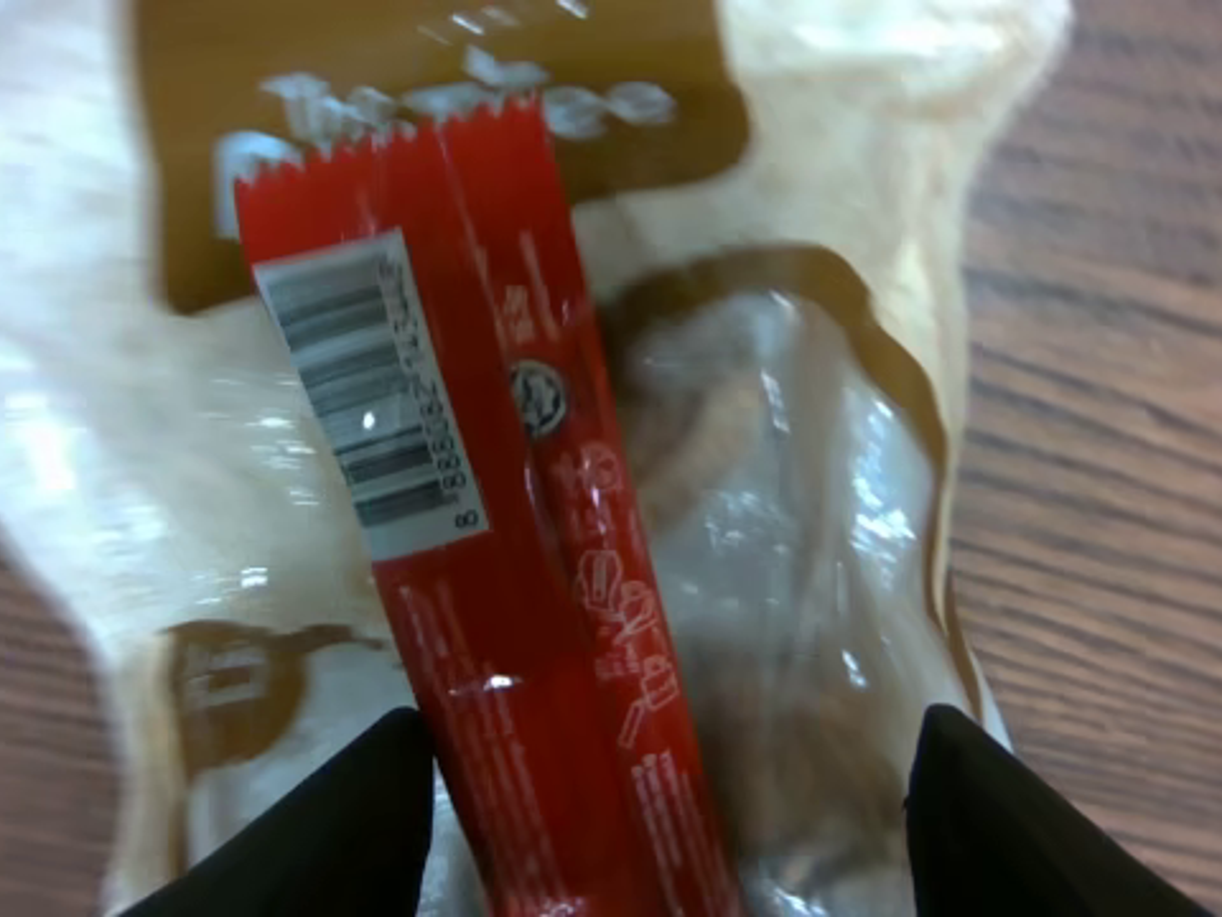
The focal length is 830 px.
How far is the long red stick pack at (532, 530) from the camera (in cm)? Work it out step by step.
True size: about 2.7 cm
Edges: (376, 571), (635, 505)
Size in the image = sqrt((635 - 376)^2 + (571 - 505)^2) = 267 px
Depth = focal length * true size / size in the image = 830 * 2.7 / 267 = 8.4 cm
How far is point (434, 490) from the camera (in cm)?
8.3
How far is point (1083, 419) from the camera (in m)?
0.123
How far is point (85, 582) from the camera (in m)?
0.122
